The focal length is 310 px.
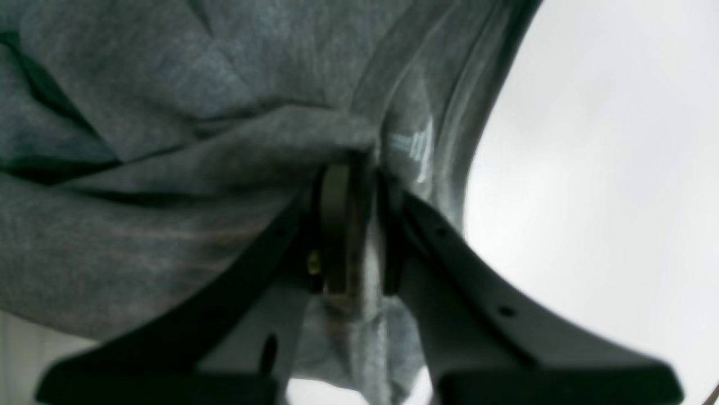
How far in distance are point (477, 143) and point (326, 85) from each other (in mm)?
78

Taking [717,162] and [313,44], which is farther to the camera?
[717,162]

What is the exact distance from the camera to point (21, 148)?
0.113m

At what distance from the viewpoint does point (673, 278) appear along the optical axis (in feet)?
0.667

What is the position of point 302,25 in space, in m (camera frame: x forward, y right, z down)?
(0.124, -0.023, -0.072)

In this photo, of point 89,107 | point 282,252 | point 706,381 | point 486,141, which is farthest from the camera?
point 706,381

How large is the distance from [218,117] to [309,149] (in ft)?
0.121

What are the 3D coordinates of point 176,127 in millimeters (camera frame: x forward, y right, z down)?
(117, -70, -29)

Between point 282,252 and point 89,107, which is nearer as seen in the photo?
point 282,252

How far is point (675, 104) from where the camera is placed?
0.163 metres

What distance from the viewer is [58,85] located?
0.358 feet

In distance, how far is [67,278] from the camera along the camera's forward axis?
123 mm

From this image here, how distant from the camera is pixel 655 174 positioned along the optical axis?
175 millimetres

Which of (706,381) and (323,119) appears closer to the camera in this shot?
(323,119)

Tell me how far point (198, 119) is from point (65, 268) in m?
0.080

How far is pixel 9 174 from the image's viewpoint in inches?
4.59

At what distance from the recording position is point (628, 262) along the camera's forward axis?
0.633 ft

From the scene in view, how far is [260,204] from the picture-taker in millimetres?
127

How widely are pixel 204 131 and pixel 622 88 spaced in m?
0.199

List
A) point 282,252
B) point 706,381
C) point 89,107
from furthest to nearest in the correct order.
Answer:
point 706,381 → point 89,107 → point 282,252

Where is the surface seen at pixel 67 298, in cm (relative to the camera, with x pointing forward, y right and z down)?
(12.6, -12.1, 4.0)

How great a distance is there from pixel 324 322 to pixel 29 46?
154 millimetres

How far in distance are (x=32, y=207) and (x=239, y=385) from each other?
132 mm
